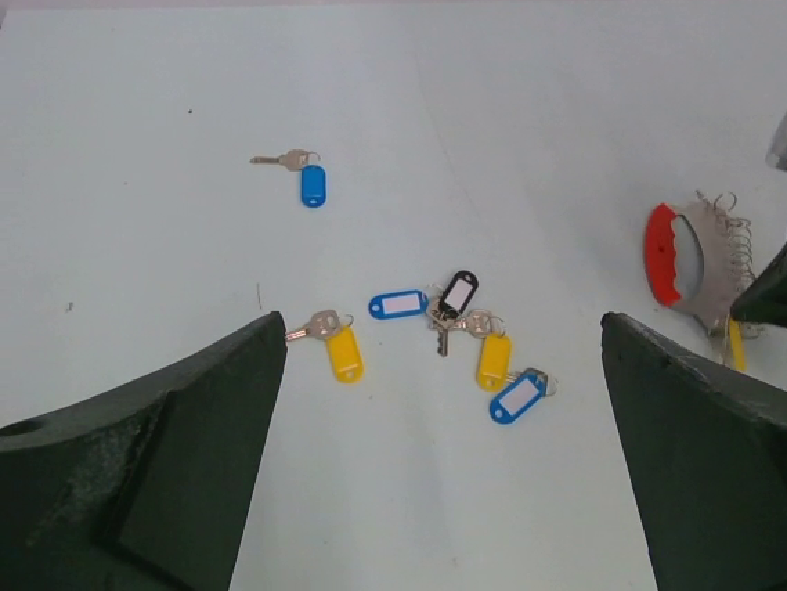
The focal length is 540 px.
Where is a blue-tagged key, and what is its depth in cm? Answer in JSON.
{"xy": [401, 303], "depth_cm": 43.9}
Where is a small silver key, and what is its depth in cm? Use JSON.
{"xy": [324, 324], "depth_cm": 42.1}
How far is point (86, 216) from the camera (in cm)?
44.5
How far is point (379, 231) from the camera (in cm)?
47.7
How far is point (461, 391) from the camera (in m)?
0.411
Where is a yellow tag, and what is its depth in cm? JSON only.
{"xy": [495, 348], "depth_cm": 42.7}
